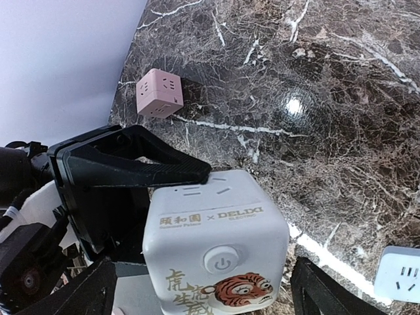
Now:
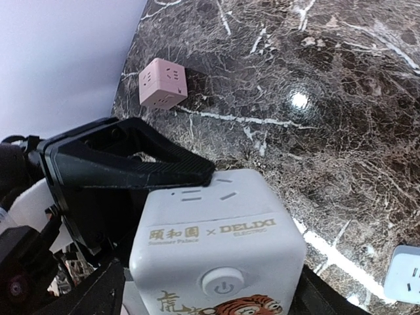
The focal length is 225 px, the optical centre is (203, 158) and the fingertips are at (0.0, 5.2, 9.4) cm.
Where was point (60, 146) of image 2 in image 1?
[72, 149]
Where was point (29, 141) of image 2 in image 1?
[31, 147]
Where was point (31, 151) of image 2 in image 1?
[34, 157]
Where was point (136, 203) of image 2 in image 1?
[137, 204]
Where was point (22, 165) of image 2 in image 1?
[28, 169]
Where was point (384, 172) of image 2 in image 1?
[371, 177]
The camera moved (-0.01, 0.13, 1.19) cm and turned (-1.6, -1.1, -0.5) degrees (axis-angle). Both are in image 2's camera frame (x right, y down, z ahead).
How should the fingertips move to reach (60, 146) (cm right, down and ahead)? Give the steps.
In image 1: (72, 149)
Lens distortion: too large to triangulate
Estimated depth ≈ 9.8 cm
Right of the camera ≈ -7.3 cm
Down from the camera ≈ -0.6 cm
Offset = (right, down, depth) - fingertips = (-7.3, -0.6, 9.8) - (0.0, 5.2, 9.4) = (-7.3, -5.8, 0.4) cm
Would closing now pinch that exact spot? no
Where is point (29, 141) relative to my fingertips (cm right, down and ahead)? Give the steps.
In image 1: (31, 147)
Lens distortion: too large to triangulate
Estimated depth ≈ 20.1 cm
Right of the camera ≈ -19.7 cm
Down from the camera ≈ -1.9 cm
Offset = (right, down, depth) - fingertips = (-19.7, -1.9, 20.1) - (0.0, 5.2, 9.4) = (-19.7, -7.1, 10.7) cm
Would closing now pinch that exact spot? no
